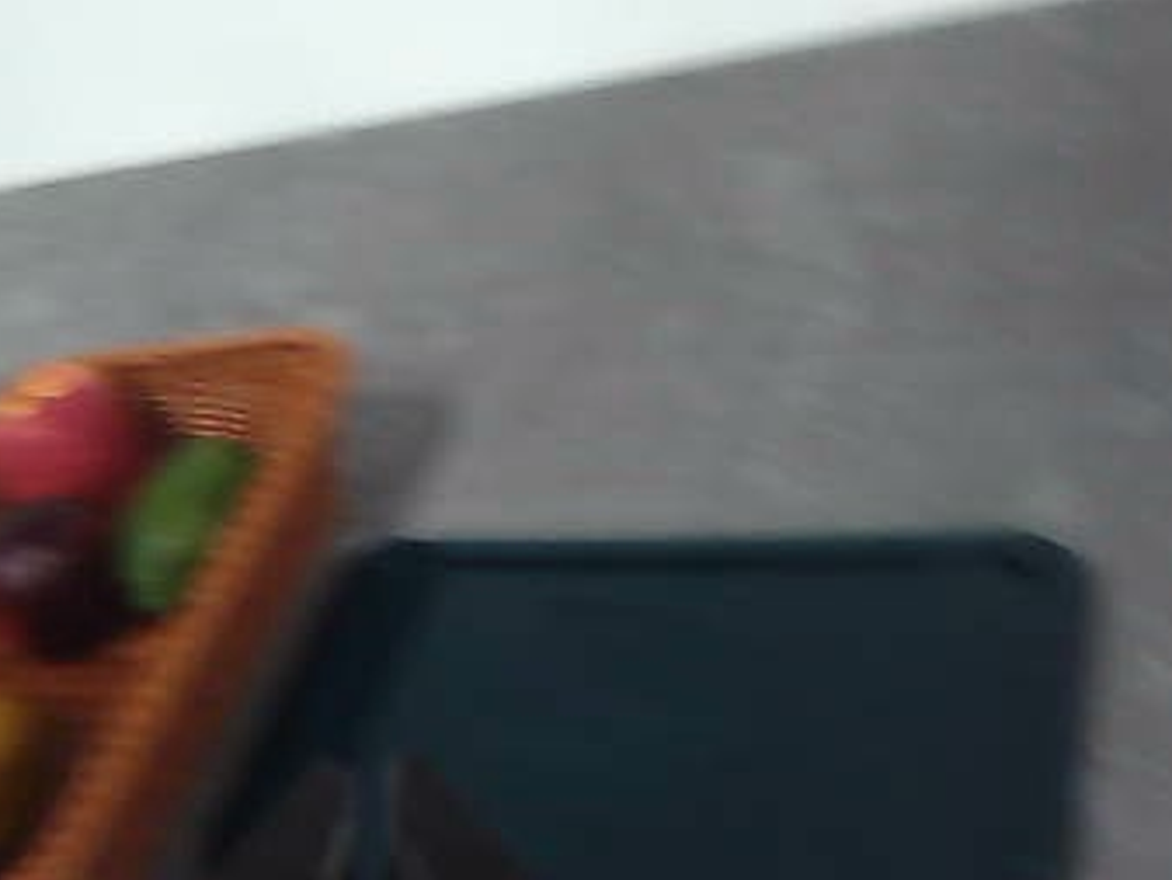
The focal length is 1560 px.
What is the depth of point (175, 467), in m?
0.614
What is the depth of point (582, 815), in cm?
48.1
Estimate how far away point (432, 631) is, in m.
0.574
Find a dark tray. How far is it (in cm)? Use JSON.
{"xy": [777, 760], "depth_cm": 46.9}
